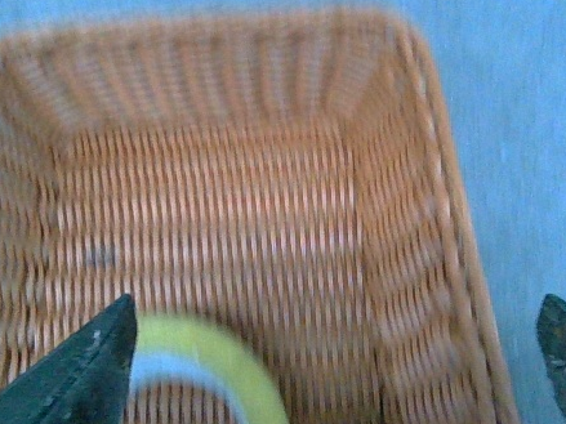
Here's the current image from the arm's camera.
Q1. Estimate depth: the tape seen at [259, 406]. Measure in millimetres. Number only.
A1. 189

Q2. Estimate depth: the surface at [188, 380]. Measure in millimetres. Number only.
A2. 241

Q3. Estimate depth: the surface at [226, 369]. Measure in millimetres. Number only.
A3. 195

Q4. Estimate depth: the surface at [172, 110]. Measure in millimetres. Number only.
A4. 303

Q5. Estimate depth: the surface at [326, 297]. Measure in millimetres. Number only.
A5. 258

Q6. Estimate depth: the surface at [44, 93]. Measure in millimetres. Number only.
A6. 285

